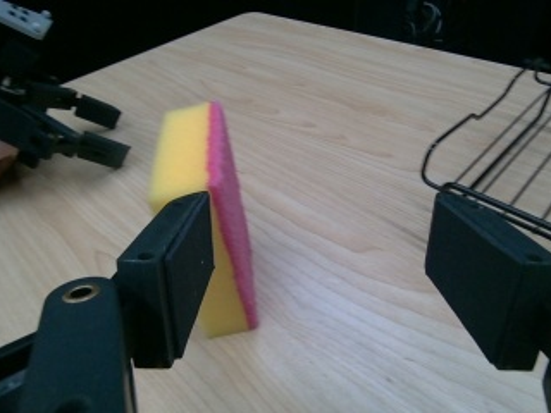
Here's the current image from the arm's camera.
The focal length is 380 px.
Measure the straight-line distance from point (x=513, y=307) to the sponge located at (x=185, y=157). Report lengths in mm.
approx 125 mm
Need depth of the sponge located at (x=185, y=157) from the camera. Report lengths in mm.
Maybe 155 mm.
I'd like to know which is nearer the camera: point (x=138, y=284) or point (x=419, y=207).
The nearer one is point (x=138, y=284).
Which lies at a shorter distance from the camera: point (x=379, y=279) or point (x=513, y=307)?
point (x=513, y=307)
